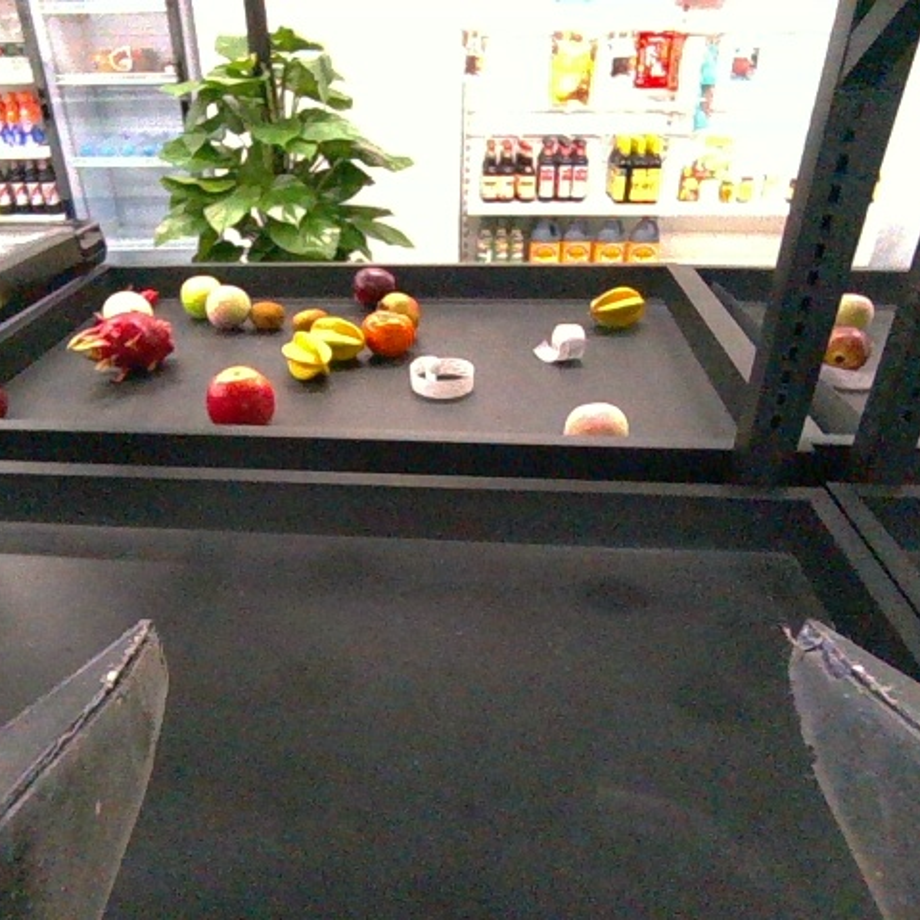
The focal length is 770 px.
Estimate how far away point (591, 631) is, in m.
0.715
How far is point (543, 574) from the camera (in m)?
0.787
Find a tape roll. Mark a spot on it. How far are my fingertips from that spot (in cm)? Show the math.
Where the fingertips would meet: at (459, 640), depth ≈ 10.0 cm
Tape roll: at (439, 378), depth ≈ 116.7 cm
Forward = object depth - fingertip depth = 116.7 - 10.0 = 106.7 cm
Right of the fingertips ≈ 5.4 cm
Down from the fingertips ≈ -16.1 cm
Distance = √(forward² + right² + down²) = √(106.7² + 5.4² + (-16.1)²) = 108.0 cm
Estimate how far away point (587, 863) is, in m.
0.521
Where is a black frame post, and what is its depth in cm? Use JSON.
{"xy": [873, 43], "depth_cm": 56.6}
